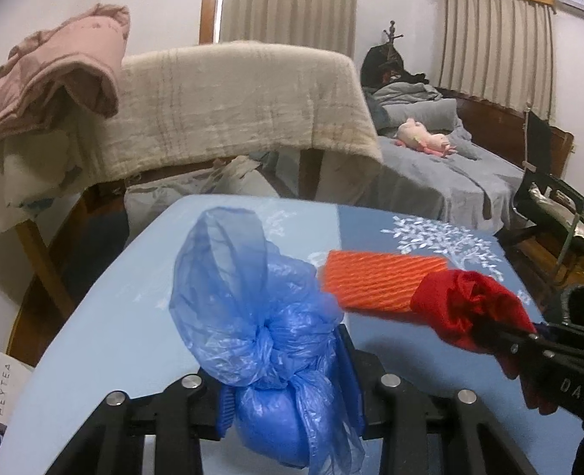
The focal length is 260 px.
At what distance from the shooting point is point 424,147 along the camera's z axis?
110.1 centimetres

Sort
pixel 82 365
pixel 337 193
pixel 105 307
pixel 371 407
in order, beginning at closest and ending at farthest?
pixel 371 407 < pixel 82 365 < pixel 105 307 < pixel 337 193

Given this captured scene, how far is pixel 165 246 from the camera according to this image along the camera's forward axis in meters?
0.308

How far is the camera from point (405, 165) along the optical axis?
920mm

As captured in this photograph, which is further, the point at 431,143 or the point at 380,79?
the point at 380,79

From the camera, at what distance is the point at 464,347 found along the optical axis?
0.444 ft

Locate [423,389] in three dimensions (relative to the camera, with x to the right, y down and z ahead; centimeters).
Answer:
(10.6, 11.8, 16.4)

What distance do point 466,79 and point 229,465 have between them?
131.06 inches

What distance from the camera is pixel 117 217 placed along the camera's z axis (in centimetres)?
139.8

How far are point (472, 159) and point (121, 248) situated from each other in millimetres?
2115

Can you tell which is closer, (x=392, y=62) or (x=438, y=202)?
(x=438, y=202)

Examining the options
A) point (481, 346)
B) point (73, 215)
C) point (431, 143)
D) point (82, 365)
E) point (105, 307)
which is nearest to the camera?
point (481, 346)

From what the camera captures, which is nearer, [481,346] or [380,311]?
[481,346]

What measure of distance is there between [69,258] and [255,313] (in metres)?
1.509

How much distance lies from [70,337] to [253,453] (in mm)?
206

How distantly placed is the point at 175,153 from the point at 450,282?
0.562 metres

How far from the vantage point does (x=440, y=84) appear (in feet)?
7.731

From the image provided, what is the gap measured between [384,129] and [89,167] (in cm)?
157.7

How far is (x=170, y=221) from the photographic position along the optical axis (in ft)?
1.182

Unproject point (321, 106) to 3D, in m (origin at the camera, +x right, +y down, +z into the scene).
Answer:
(0.073, -0.332, 0.601)

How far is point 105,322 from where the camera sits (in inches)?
7.80

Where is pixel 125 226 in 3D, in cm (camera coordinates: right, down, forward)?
(-96.4, -8.7, 131.1)

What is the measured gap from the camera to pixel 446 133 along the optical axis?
4.675ft
